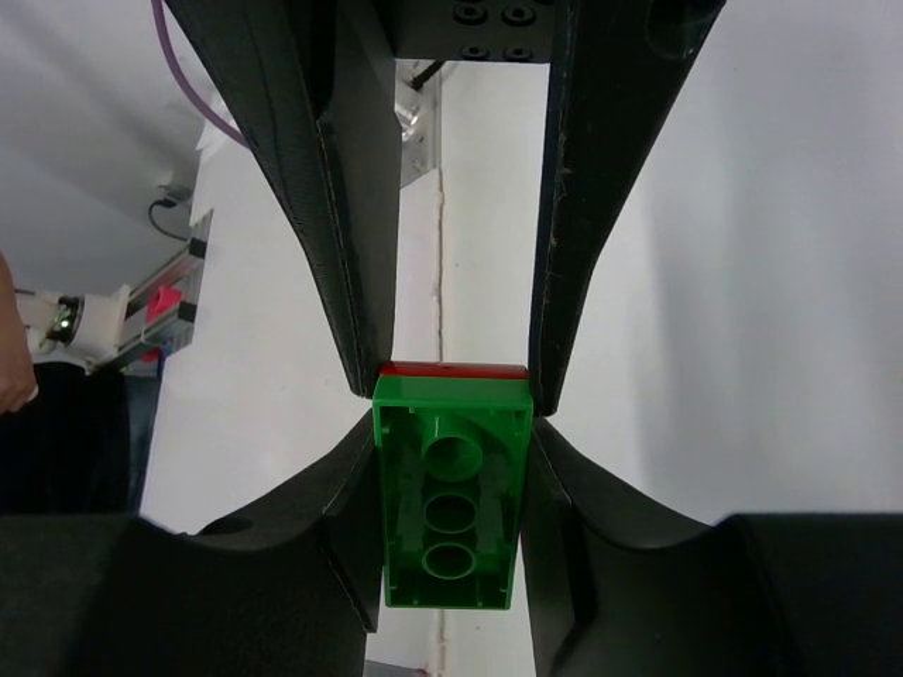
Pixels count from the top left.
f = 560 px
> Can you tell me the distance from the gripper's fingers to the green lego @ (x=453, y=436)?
roughly 3.6 cm
